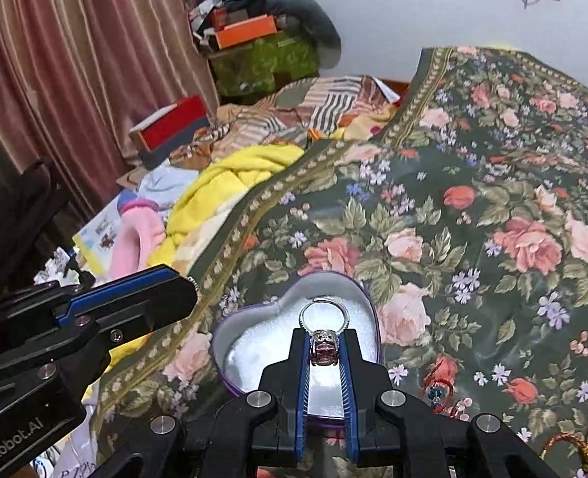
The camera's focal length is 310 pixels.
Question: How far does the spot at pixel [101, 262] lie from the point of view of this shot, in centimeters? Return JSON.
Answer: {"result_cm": 65.0}

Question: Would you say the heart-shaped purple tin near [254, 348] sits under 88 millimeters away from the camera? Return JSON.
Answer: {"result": false}

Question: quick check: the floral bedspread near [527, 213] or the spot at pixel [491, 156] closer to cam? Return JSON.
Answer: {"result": "floral bedspread near [527, 213]"}

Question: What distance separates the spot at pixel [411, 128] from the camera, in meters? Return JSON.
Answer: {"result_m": 0.469}

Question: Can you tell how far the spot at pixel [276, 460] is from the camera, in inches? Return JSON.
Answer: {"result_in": 2.4}

